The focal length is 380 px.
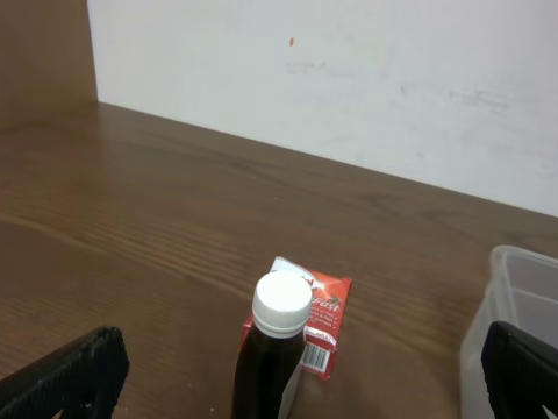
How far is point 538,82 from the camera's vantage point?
0.484m

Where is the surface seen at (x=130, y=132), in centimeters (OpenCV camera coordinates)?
(-24.2, -12.6, 62.8)

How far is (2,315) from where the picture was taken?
0.974 ft

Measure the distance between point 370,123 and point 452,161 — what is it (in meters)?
0.139

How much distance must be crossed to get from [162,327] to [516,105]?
525 millimetres

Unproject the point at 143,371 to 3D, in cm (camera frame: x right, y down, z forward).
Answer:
(-9.5, 11.4, 26.9)

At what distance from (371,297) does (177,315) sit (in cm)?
17.9

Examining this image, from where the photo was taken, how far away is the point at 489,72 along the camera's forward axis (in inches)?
19.61

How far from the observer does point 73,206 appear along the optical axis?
0.432m

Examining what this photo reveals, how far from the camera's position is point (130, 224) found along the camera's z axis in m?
0.417

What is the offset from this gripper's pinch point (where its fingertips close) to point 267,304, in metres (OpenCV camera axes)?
(-0.009, 0.012, 0.090)

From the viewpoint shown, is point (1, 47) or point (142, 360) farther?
point (1, 47)

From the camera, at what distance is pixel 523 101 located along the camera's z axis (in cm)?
50.0

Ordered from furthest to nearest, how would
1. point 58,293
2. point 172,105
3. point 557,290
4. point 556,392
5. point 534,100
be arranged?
point 172,105 > point 534,100 > point 58,293 > point 557,290 > point 556,392

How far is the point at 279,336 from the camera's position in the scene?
189mm

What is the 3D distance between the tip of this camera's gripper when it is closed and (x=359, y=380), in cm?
21.8

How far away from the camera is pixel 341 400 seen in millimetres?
266

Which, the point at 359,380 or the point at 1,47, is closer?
the point at 359,380

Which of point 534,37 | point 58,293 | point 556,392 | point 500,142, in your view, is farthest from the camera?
point 500,142

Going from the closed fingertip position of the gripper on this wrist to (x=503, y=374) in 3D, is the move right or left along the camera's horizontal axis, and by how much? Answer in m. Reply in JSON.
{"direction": "right", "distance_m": 0.049}

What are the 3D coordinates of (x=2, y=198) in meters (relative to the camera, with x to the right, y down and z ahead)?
(-0.305, -0.012, 0.429)

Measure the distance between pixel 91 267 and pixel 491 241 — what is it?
18.22 inches

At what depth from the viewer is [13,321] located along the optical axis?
293 mm

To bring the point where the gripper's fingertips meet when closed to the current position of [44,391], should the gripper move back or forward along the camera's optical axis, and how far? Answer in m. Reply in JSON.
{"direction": "back", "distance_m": 0.027}

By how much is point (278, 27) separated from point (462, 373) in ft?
1.674

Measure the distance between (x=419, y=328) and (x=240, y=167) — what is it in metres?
0.343

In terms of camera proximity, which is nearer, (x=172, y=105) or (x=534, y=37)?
(x=534, y=37)
